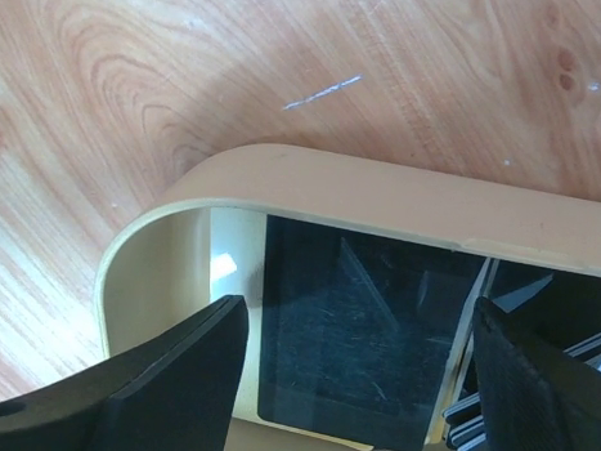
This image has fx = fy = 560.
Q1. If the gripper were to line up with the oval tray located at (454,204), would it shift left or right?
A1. Compared with the jaws, the oval tray located at (454,204) is off to the right.

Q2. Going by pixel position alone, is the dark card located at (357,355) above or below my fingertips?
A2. The dark card located at (357,355) appears below the fingertips in the frame.

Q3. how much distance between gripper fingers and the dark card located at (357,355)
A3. Measured at the fingertips, my distance to the dark card located at (357,355) is 1.5 cm.

